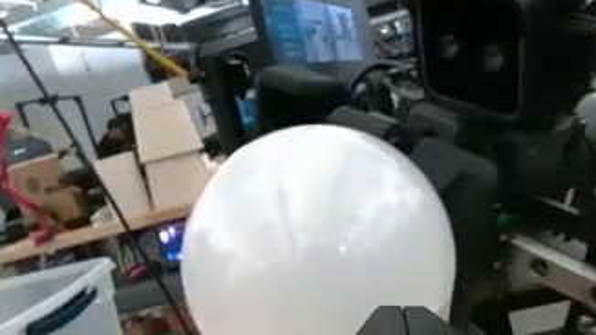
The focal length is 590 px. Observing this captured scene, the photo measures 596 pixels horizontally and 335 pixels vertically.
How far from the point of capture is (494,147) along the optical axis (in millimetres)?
224

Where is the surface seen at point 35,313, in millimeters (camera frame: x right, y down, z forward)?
(-309, 175, 716)

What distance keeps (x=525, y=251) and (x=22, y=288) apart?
0.87 meters

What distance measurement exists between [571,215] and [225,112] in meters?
0.81

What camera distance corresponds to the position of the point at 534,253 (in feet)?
0.67

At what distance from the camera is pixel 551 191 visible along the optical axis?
224mm

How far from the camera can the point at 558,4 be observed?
0.20 m

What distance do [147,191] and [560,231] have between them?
7.126ft

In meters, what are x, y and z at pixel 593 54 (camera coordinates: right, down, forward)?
(0.105, -0.040, 0.205)

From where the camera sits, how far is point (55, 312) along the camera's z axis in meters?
0.74

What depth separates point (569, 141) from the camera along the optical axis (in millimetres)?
225

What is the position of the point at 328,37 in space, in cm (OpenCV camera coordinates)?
(5.6, -22.2, 105.5)

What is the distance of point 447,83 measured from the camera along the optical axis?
8.90 inches

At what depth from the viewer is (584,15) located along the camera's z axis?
20.1 cm

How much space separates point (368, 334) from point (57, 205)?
2482mm

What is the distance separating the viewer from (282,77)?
0.898ft
